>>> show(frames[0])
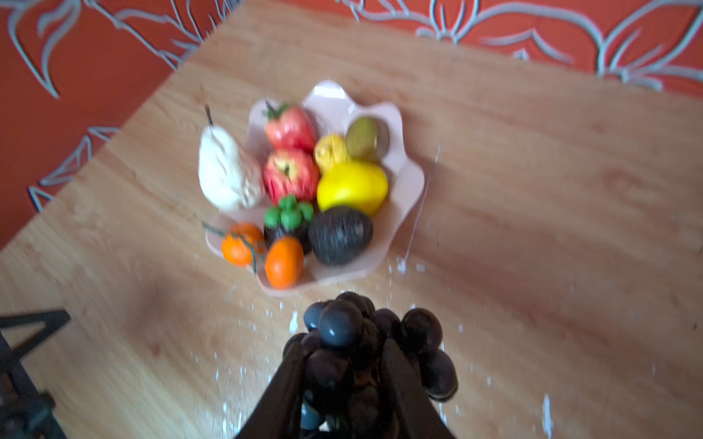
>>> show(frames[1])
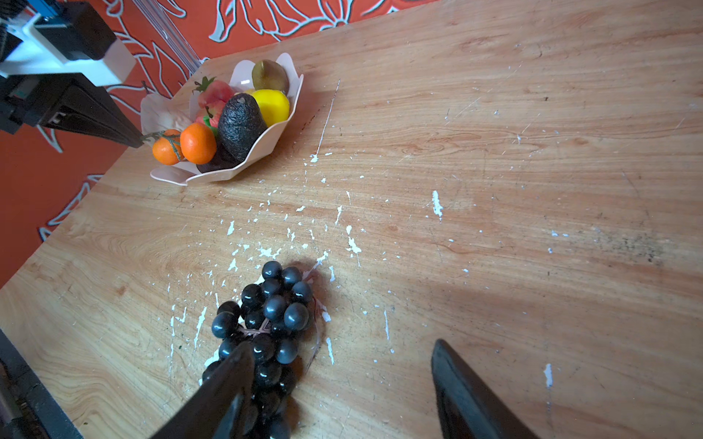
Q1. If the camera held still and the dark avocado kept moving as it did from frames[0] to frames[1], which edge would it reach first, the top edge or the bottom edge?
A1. The top edge.

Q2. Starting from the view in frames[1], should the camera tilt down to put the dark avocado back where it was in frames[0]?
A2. No.

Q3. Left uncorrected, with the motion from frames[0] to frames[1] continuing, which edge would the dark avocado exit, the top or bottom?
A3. Top.

